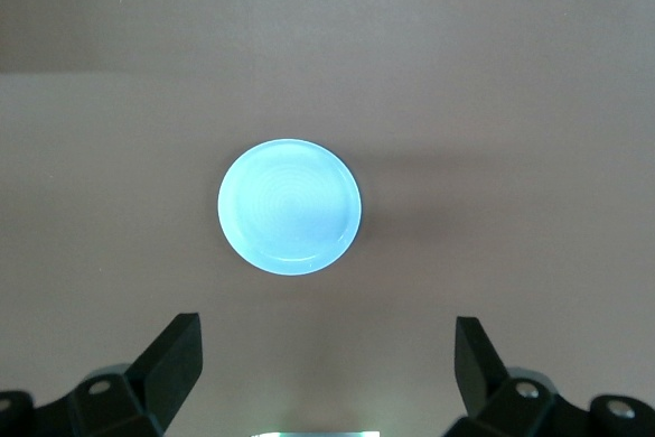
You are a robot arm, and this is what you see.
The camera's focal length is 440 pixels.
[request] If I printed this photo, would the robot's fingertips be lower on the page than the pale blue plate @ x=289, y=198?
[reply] yes
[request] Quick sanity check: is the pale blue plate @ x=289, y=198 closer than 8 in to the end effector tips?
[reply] no
